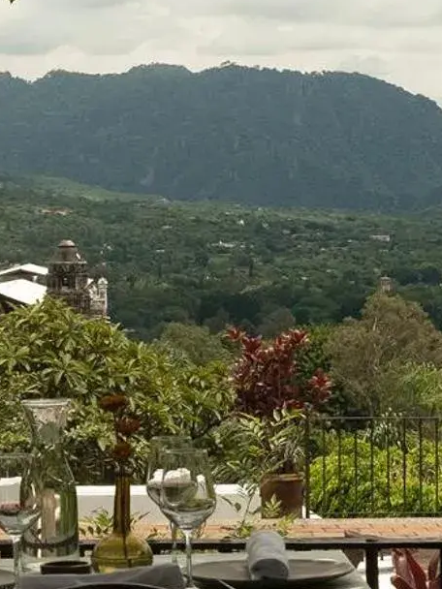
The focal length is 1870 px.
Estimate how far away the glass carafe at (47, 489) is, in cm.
319.9
